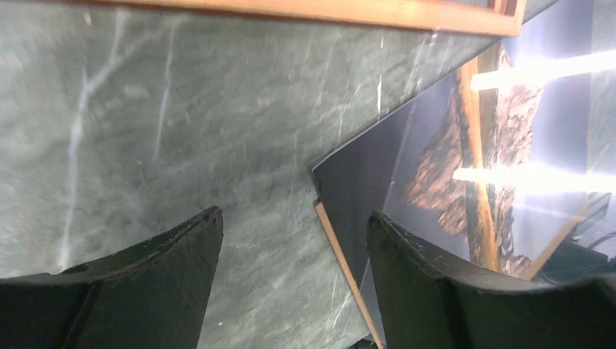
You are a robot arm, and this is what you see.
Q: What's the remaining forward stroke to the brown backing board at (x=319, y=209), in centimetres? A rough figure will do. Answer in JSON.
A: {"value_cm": 3}
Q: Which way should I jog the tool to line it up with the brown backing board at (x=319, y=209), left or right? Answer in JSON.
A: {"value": "right"}
